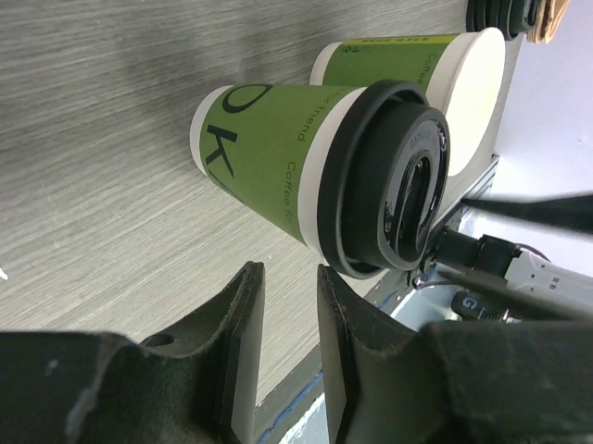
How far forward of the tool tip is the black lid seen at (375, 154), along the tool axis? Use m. 0.021m
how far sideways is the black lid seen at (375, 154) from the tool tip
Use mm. Right by 32mm
